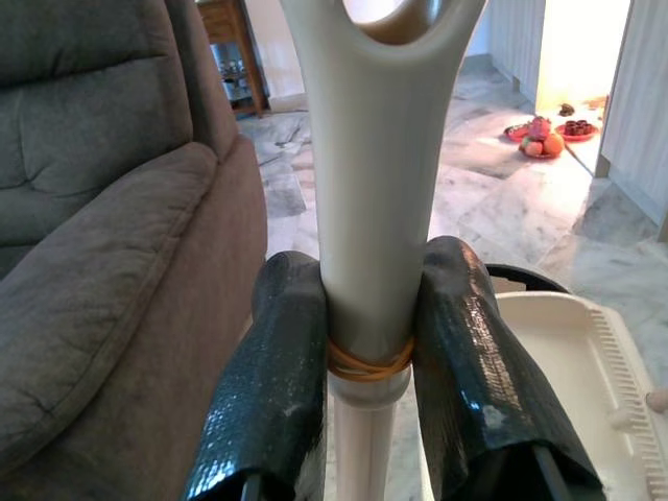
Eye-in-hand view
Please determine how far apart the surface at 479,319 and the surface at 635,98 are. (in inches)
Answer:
57.7 inches
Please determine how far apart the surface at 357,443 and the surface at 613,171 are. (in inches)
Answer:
62.3 inches
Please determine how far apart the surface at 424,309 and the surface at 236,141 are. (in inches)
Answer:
42.5 inches
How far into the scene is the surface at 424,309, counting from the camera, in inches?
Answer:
2.9 inches
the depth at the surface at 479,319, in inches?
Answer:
2.6 inches
